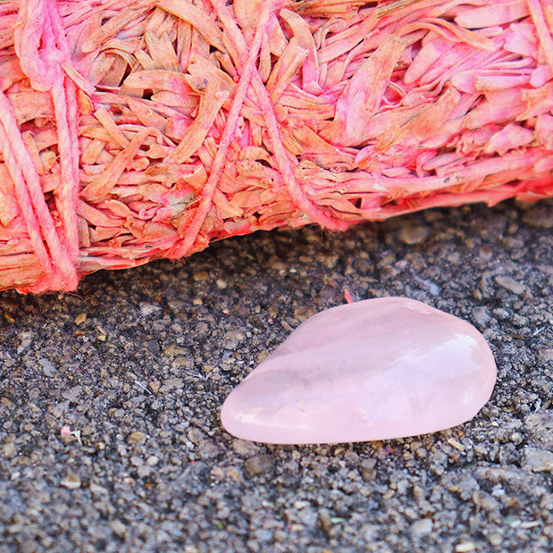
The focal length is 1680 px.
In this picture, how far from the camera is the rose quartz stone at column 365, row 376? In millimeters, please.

163 millimeters.

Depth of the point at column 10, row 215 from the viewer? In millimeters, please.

163 millimeters.

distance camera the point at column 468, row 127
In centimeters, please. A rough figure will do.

17 centimeters.

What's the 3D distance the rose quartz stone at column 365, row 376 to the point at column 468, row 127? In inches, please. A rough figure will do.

1 inch.

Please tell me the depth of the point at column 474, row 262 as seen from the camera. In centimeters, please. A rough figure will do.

18 centimeters.

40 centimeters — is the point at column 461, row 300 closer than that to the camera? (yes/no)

Yes.

